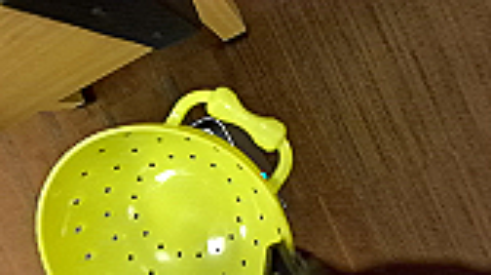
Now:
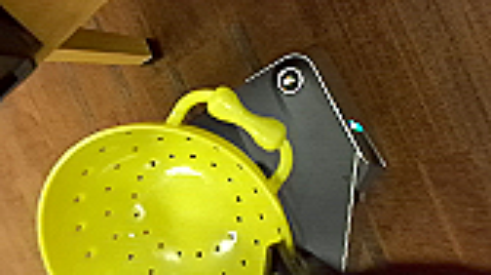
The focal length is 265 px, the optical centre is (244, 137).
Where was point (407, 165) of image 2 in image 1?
[310, 198]
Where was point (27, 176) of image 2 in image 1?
out of view
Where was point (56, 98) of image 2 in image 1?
out of view
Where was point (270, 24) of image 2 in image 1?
[196, 79]
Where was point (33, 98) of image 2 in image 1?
out of view
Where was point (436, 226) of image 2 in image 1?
[335, 248]
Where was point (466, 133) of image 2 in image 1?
[349, 172]
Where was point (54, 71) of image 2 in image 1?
out of view
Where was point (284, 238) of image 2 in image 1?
on the gripper
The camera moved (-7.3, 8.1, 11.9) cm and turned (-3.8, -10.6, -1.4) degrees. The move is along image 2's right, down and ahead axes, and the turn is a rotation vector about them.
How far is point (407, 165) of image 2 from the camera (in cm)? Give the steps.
In image 1: (310, 198)
Lens distortion: small
Corrected for the turn = (310, 198) rotated by (3.8, 10.6, 1.4) degrees = (362, 185)
Shift in x = 362 - 407 = -45 px
Pixels from centre = 362 - 244 = 118 px
Depth = (focal length * move right - pixels from centre * move ahead) / shift = (265 * (-7.3) - 118 * 11.9) / (-45) = (-1934.5 - 1404.2) / (-45) = -3338.7 / (-45) = 74.2 cm
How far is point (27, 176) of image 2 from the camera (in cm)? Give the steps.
In image 1: out of view, so can't triangulate
Estimated depth ≈ 192.0 cm
